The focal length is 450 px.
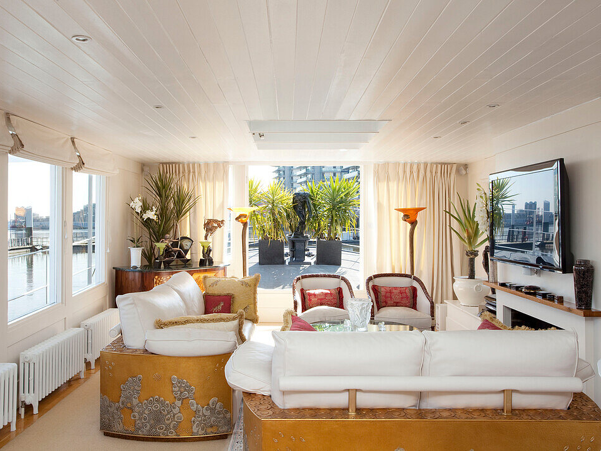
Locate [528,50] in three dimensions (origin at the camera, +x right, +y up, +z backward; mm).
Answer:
(1136, 872, -2275)

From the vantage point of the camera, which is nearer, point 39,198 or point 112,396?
point 112,396

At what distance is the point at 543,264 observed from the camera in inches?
148

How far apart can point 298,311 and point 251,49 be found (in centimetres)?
355

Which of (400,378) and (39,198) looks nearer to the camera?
(400,378)

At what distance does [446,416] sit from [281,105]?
2.31 metres

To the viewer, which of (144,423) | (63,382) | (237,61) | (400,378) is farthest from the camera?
(63,382)

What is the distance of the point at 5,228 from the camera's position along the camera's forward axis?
347 cm

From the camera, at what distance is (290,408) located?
2050 millimetres

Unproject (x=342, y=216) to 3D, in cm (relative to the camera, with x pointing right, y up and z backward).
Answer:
(72, 15, -778)

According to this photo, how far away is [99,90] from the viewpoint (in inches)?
113

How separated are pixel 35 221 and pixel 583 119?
15.2 feet

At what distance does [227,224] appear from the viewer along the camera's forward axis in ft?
22.5

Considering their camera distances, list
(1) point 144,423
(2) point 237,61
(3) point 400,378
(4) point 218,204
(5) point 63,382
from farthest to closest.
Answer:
(4) point 218,204 → (5) point 63,382 → (1) point 144,423 → (2) point 237,61 → (3) point 400,378

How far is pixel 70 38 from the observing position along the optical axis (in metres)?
2.05

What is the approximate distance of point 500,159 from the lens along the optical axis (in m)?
4.74

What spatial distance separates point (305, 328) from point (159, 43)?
2091 millimetres

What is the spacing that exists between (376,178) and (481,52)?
4544mm

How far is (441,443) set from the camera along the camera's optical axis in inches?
78.0

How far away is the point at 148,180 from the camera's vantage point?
661 cm

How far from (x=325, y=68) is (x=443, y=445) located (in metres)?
1.97

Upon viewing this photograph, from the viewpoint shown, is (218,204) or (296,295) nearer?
(296,295)

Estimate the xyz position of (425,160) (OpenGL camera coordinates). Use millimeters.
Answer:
(1755, 921, -6380)
